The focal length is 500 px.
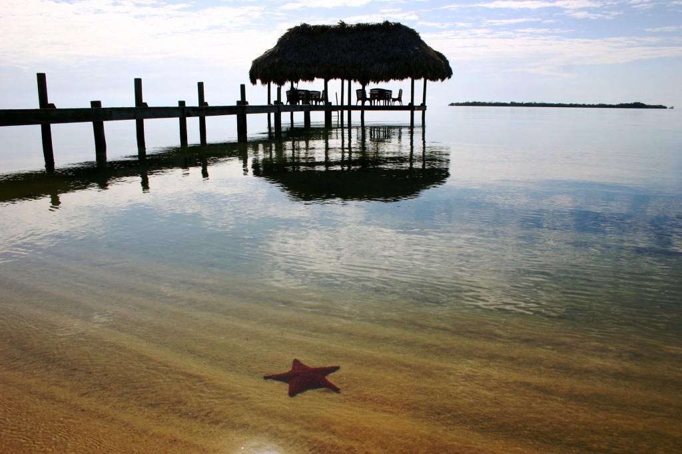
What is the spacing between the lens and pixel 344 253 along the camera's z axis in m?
4.93

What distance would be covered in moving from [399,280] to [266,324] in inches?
51.1

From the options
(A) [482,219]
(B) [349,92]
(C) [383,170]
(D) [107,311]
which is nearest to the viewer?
(D) [107,311]

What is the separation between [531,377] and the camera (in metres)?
2.78

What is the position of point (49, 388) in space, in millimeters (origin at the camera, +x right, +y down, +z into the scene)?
(-1540, 853, 2662)

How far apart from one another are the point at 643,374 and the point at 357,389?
5.29 ft

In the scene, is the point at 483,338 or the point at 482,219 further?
the point at 482,219

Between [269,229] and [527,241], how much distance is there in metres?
2.88

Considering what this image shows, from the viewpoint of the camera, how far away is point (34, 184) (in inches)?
371

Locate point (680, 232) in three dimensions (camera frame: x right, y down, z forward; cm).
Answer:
(389, 6, 577)

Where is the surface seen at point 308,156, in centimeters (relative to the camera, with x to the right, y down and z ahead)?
(-90, -194, 1377)

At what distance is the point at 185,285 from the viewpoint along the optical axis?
4.11 meters

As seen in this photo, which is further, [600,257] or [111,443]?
[600,257]

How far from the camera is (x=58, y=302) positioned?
378 cm

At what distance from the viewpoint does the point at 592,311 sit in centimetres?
363

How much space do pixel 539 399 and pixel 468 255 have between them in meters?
2.39

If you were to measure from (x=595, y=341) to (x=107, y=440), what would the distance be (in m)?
2.82

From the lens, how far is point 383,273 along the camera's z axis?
14.4ft

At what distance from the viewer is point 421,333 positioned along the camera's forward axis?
328 cm

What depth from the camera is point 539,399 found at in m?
2.59

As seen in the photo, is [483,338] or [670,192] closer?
[483,338]

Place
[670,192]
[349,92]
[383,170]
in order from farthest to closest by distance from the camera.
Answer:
[349,92]
[383,170]
[670,192]

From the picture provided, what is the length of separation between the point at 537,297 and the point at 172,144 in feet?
59.5
